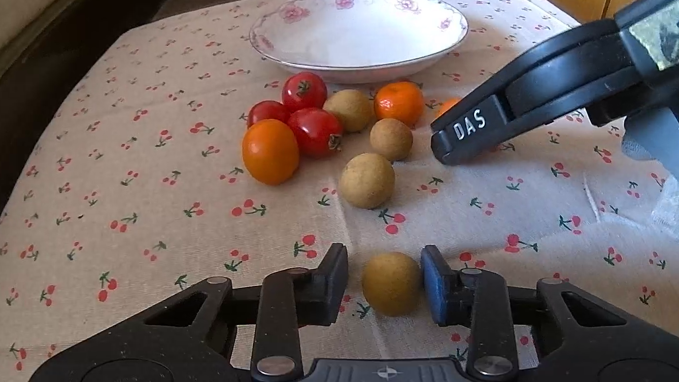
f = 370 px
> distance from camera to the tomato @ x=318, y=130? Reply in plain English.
From where the picture was taken, the tomato @ x=318, y=130 is about 0.208 m away.
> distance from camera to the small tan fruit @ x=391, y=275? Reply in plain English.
From where the picture was taken, the small tan fruit @ x=391, y=275 is about 0.146 m away.
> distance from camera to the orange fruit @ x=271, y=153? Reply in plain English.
From where the picture was taken, the orange fruit @ x=271, y=153 is about 0.192 m away.
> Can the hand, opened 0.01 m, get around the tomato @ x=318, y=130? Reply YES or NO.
NO
